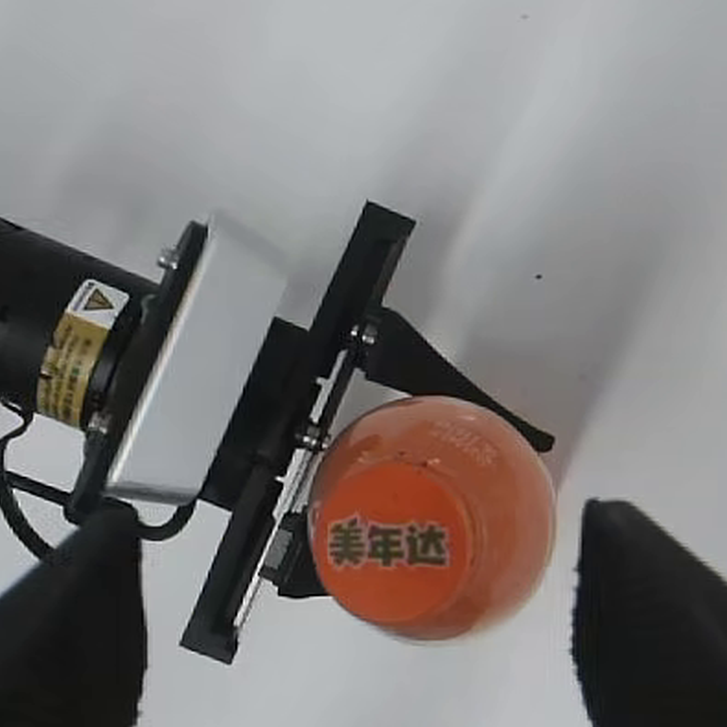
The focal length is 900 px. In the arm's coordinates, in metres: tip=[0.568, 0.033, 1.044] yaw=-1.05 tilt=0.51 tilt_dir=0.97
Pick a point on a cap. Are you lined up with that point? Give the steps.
Cap: at (400, 540)
Going straight down, the gripper lands at: (414, 533)
Offset right in the picture ≈ -0.002 m
Offset up in the picture ≈ -0.001 m
Picture right, in the arm's axes = (cos(yaw), sin(yaw)) = (cos(-1.05), sin(-1.05)) = (0.498, -0.867)
Picture up, in the arm's axes = (-sin(yaw), cos(yaw)) = (0.867, 0.498)
Move = offset right × picture right + offset up × picture up = -0.002 × (0.498, -0.867) + (-0.001) × (0.867, 0.498) = (-0.002, 0.001) m
Goal = tip + move = (0.568, 0.033) + (-0.002, 0.001) = (0.566, 0.034) m
Distance to move = √((-0.002)² + 0.001²) = 0.002 m
Lined up (within 0.02 m)? 0.002 < 0.02, so yes
